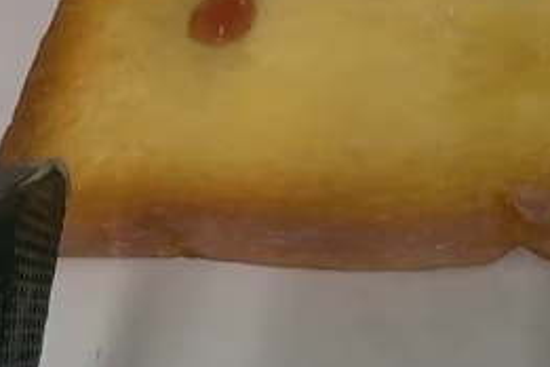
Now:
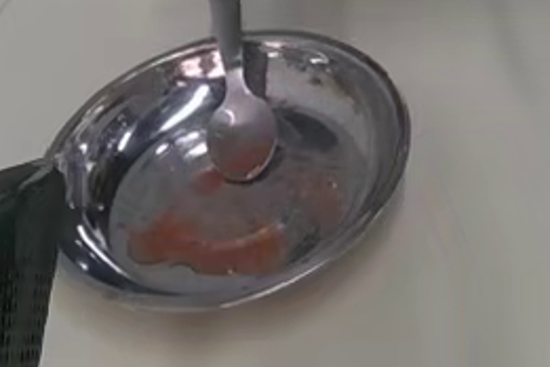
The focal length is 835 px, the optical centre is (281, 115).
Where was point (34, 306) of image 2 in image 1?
on the gripper
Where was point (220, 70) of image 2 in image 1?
out of view
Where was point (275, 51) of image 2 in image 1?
out of view
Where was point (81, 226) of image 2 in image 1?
out of view
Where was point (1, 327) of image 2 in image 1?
on the gripper
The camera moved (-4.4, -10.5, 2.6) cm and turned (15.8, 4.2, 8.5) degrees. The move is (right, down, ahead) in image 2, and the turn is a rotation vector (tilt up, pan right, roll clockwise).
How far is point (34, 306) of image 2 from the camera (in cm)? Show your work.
In image 1: it moves with the camera, so can't triangulate
Depth by eye ≈ 8.9 cm
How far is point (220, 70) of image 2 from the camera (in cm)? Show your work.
In image 1: out of view, so can't triangulate
Depth by eye ≈ 34.2 cm
